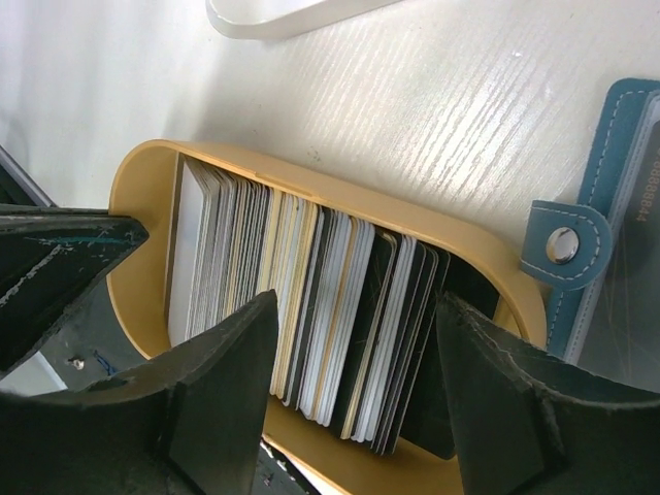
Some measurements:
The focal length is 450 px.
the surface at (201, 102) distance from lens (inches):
9.1
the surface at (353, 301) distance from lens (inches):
6.4
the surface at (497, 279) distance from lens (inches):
4.9
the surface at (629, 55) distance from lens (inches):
5.1
